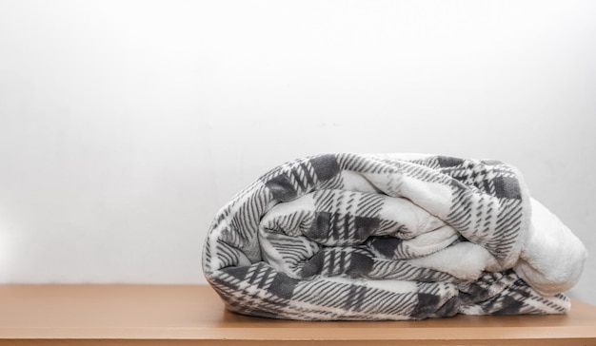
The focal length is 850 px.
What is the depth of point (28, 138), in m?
1.351
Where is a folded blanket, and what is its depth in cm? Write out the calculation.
Location: (388, 242)
Opposite edges: (206, 240), (583, 245)
Apparent span = sqrt((583 - 206)**2 + (245 - 240)**2) = 377 px
Real span ~ 48.0 cm
Depth = focal length * real span / apparent span = 850 * 48.0 / 377 = 108.2 cm
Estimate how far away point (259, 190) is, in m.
1.073
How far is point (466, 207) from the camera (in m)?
1.059
